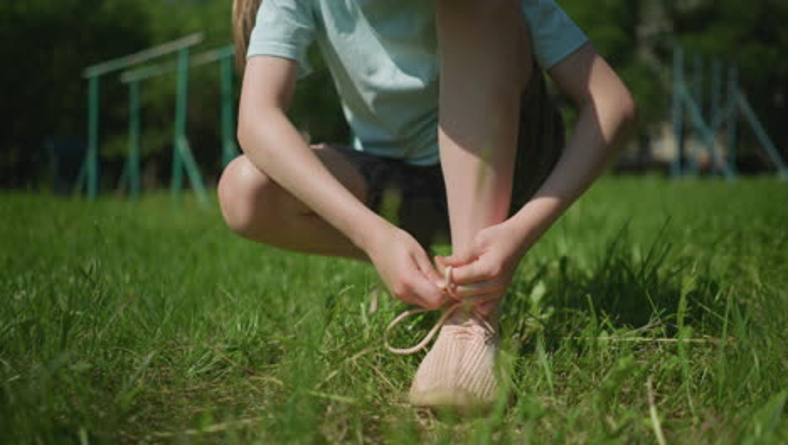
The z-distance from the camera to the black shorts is 112.8 centimeters.
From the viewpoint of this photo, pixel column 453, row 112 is 91.2 centimeters away.
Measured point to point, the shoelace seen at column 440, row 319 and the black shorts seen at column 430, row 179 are 27.1 centimeters apart.
